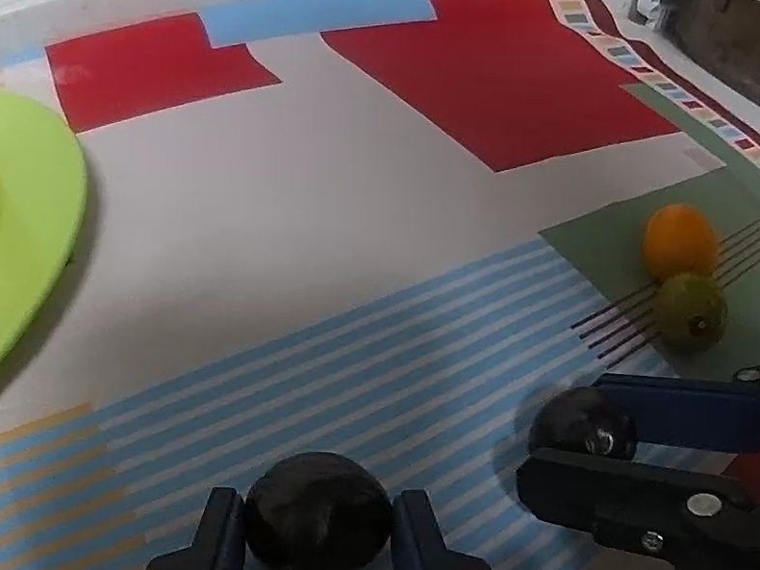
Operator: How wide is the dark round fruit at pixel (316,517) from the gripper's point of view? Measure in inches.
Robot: 1.0 in
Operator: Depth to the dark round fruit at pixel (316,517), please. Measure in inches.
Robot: 4.1 in
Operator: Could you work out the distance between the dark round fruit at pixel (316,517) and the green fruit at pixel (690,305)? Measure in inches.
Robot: 5.6 in
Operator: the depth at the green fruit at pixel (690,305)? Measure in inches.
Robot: 6.4 in
